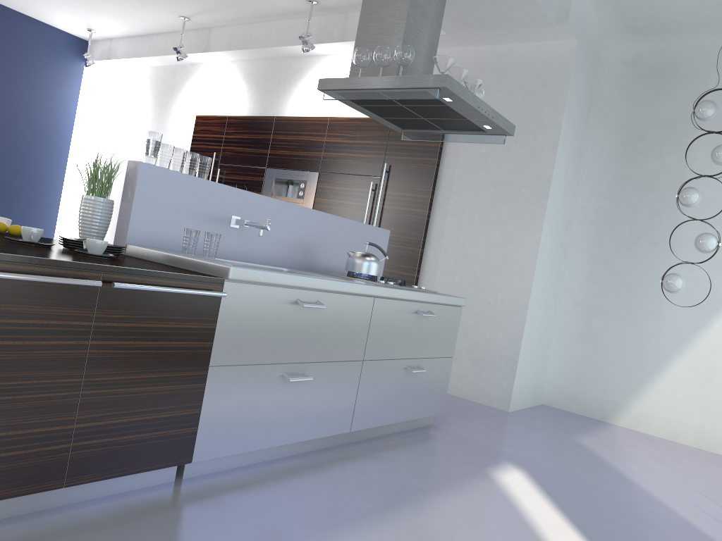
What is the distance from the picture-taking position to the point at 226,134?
758cm

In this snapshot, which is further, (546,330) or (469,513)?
(546,330)

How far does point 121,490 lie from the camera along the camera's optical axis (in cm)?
236

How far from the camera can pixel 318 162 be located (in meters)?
6.70

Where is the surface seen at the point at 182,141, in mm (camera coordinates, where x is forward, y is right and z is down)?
(8150, -2330, -1677)

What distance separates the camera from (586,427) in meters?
5.23

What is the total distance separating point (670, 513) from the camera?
10.9 feet

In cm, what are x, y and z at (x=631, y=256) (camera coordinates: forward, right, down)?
(567, 245, -13)

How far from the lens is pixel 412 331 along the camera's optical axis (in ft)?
12.5

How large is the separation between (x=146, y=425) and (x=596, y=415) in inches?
179

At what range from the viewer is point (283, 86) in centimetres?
719

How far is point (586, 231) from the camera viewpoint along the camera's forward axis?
233 inches

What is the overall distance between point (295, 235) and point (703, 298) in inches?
143

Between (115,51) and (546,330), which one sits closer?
(546,330)

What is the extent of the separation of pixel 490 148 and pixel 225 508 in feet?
13.7

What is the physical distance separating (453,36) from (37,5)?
556 centimetres

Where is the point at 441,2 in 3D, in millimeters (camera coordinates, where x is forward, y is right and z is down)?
(4189, 541, -1797)

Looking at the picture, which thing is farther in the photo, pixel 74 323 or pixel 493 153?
pixel 493 153

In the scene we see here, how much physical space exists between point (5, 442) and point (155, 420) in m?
0.55

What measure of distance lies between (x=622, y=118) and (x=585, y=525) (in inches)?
164

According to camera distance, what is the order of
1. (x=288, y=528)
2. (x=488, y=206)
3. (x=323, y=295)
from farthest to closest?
(x=488, y=206), (x=323, y=295), (x=288, y=528)

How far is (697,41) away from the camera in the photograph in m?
5.53

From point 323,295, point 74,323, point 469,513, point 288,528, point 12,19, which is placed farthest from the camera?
point 12,19
